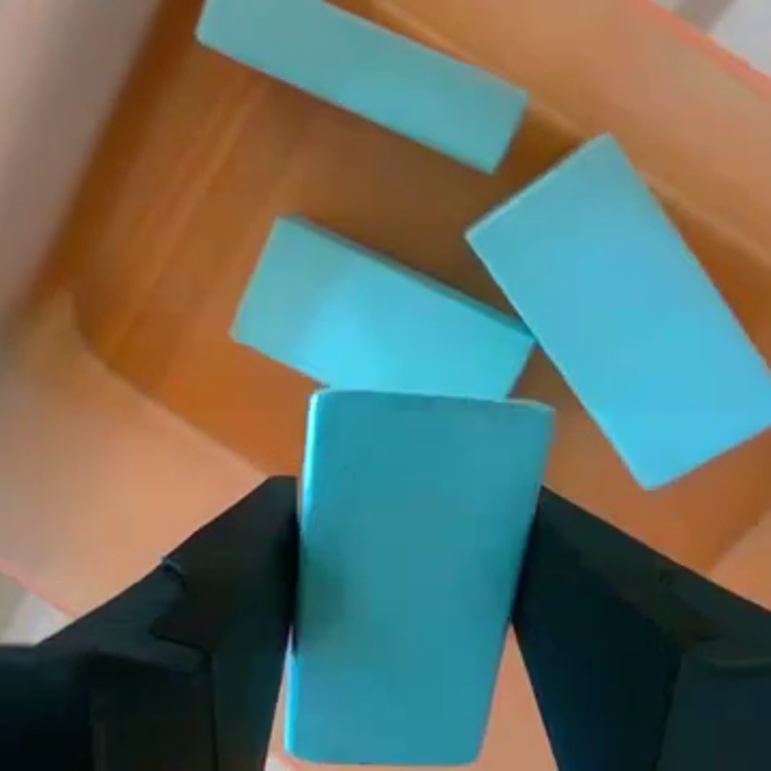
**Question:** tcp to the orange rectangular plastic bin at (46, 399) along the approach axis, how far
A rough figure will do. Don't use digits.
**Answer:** six centimetres

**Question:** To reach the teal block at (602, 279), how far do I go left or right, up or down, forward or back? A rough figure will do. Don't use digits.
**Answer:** right four centimetres, then up three centimetres, then forward three centimetres

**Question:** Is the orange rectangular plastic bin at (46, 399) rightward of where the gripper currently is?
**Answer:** no

